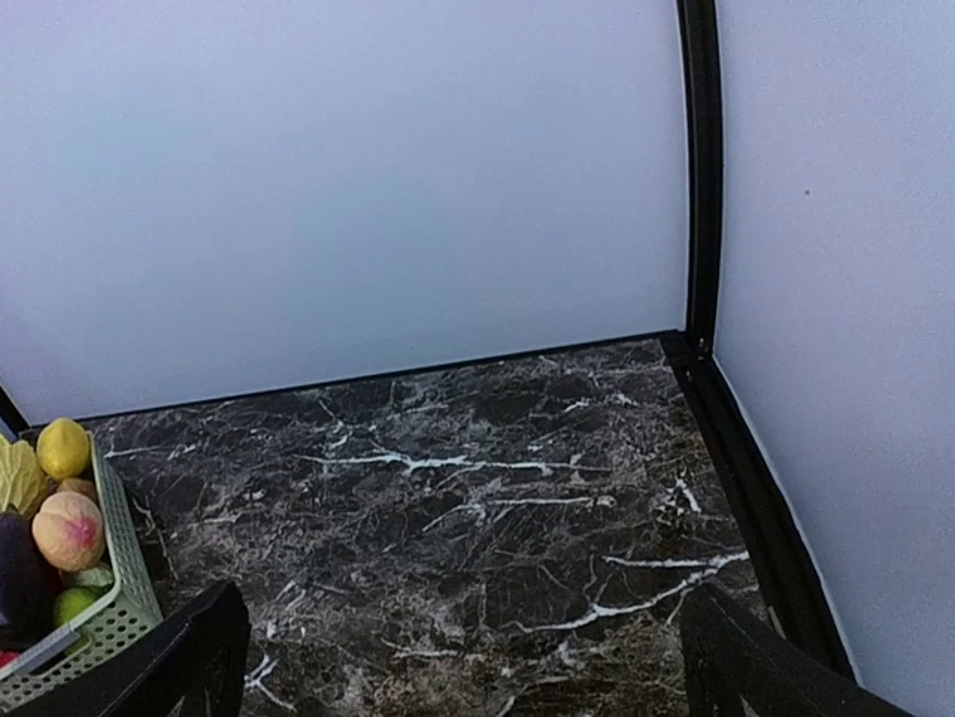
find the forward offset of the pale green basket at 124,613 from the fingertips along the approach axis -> 142 mm
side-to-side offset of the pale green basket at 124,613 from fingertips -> Left: 287 mm
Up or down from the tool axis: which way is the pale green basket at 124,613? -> Down
